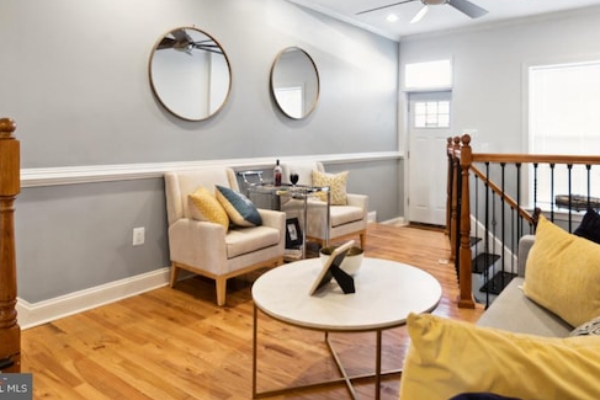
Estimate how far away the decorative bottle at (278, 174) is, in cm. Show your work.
Edge pixels: (278, 158), (278, 186)
Actual size: about 26.3 cm
Size in pixels = 186 - 158 = 28 px
Focal length: about 430 px
Depth = focal length * actual size / size in pixels = 430 * 26.3 / 28 = 403.9 cm
